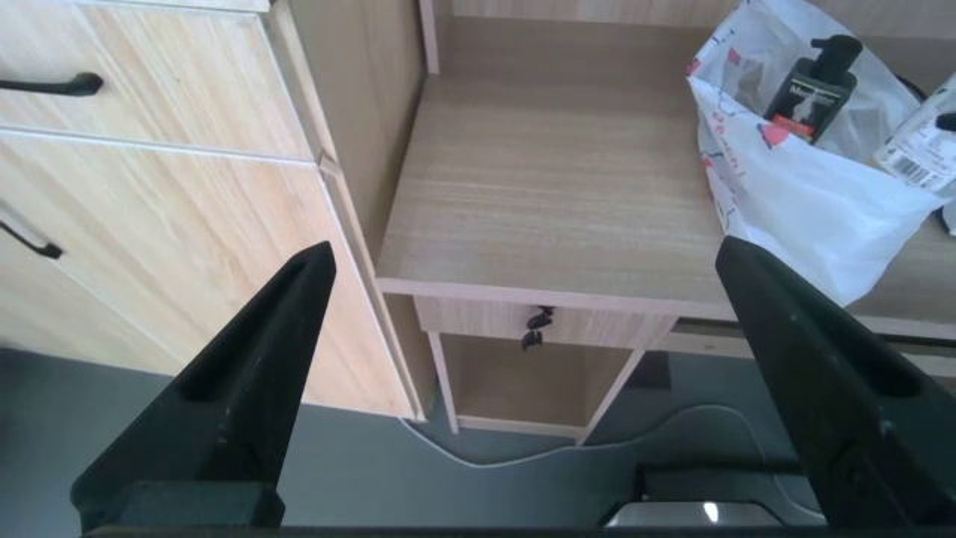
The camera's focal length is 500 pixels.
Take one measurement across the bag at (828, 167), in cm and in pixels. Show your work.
Actual size ≈ 25.9 cm
Edge pixels: (697, 55), (910, 237)
Size in the image = √((910 − 697)² + (237 − 55)²) = 280 px
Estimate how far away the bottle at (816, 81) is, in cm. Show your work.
Actual size ≈ 6.0 cm
Edge pixels: (792, 67), (846, 100)
Size in the image = √((846 − 792)² + (100 − 67)²) = 63 px
Distance from the camera = focal length × actual size / size in the image = 500 × 6.0 / 63 = 47.6 cm
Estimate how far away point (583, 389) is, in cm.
100.1
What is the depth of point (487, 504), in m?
1.009
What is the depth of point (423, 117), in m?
0.604
